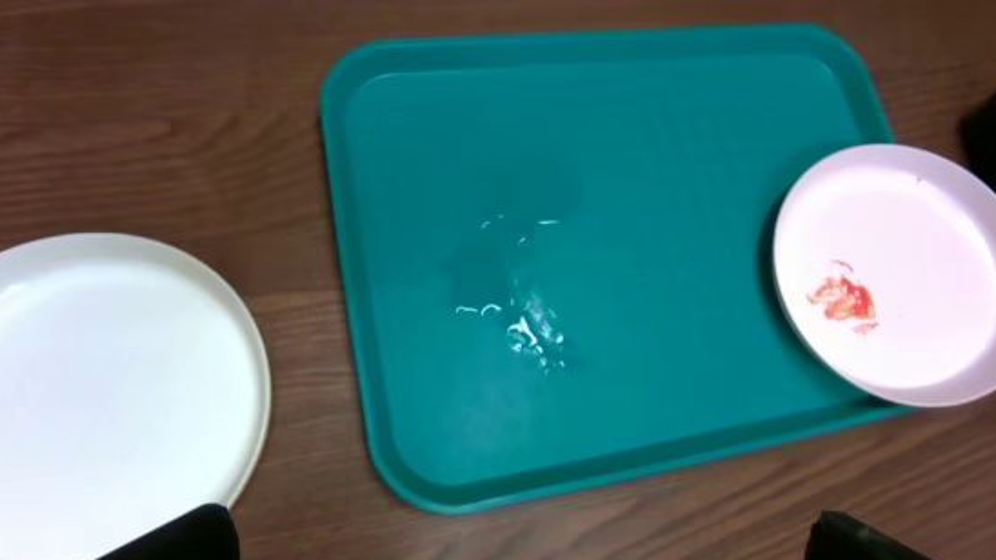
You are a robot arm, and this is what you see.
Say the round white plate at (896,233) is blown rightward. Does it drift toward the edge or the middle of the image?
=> the edge
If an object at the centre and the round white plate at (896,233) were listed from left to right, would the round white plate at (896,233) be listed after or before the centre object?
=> after
